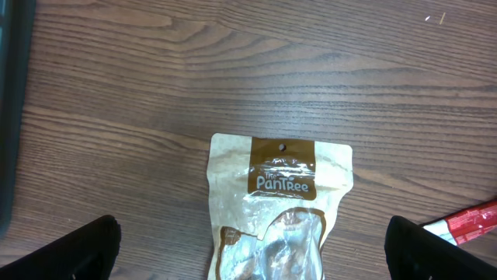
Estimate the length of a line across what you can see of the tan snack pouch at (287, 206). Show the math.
Actual size ≈ 13.9 cm
Endpoints: (210, 206), (337, 206)
Size in pixels = 337 − 210 = 127 px
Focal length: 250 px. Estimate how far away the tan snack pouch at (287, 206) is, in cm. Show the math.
Depth = focal length × actual size / size in pixels = 250 × 13.9 / 127 = 27.4 cm
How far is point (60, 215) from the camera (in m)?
0.28
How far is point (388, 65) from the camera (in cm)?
27.5
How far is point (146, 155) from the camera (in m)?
0.28
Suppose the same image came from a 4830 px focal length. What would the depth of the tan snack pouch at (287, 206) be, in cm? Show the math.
Depth = focal length × actual size / size in pixels = 4830 × 13.9 / 127 = 528.6 cm
